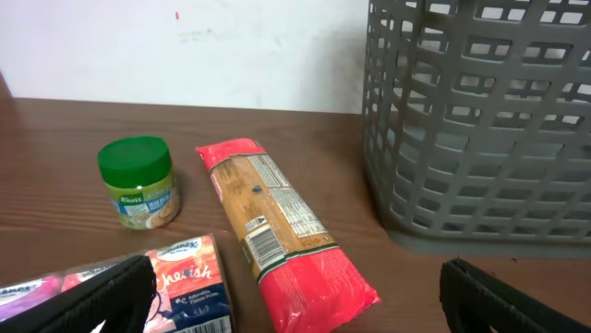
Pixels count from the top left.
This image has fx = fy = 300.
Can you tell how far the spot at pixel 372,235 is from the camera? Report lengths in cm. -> That's 33.6 centimetres.
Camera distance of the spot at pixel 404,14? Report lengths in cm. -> It's 23.6 centimetres away.
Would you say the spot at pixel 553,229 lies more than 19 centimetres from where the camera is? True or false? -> true
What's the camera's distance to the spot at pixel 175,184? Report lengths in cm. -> Somewhere near 33.5 centimetres.
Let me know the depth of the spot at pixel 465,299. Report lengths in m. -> The depth is 0.080 metres.
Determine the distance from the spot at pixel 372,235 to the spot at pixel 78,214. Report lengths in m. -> roughly 0.335 metres
